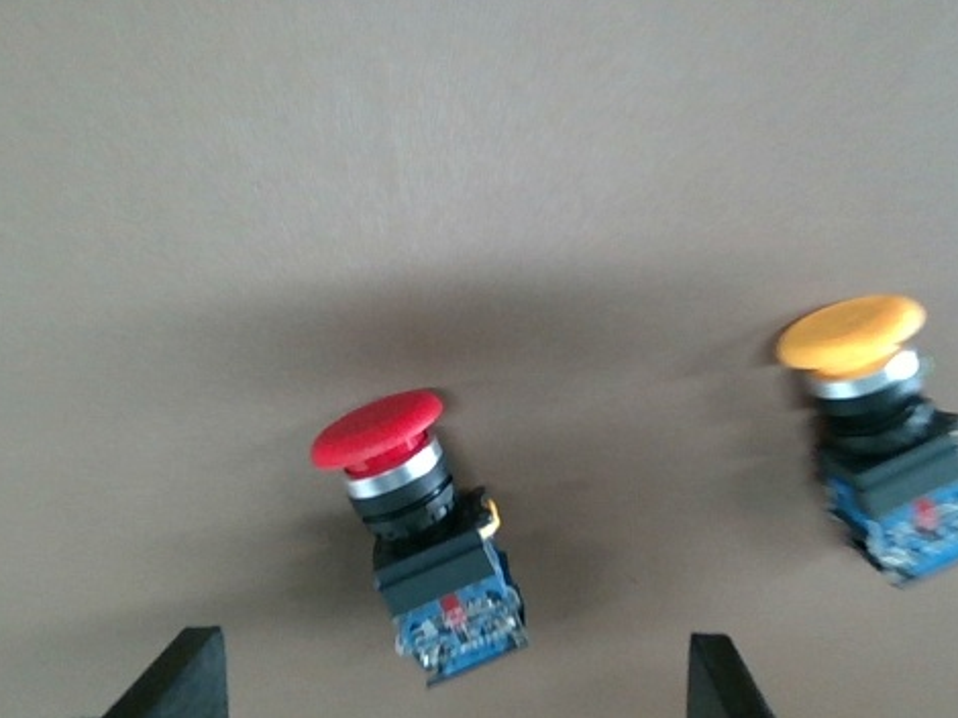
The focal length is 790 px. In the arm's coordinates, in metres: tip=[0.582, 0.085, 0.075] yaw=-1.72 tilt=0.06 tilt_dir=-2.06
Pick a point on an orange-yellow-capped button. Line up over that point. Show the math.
Orange-yellow-capped button: pixel (879, 435)
Spot straight below the gripper: (464, 555)
Error right in the picture ≈ 0.119 m
Error up in the picture ≈ 0.029 m
Picture right, in the arm's axes = (cos(yaw), sin(yaw)) = (cos(-1.72), sin(-1.72)) = (-0.149, -0.989)
Picture up, in the arm's axes = (-sin(yaw), cos(yaw)) = (0.989, -0.149)
Move = error right × picture right + error up × picture up = 0.119 × (-0.149, -0.989) + 0.029 × (0.989, -0.149) = (0.011, -0.122) m
Target = tip + move = (0.582, 0.085) + (0.011, -0.122) = (0.593, -0.037) m
Length of the move = √(0.011² + (-0.122)²) = 0.122 m
Lined up before moving (within 0.02 m)? 0.122 ≥ 0.02, so no
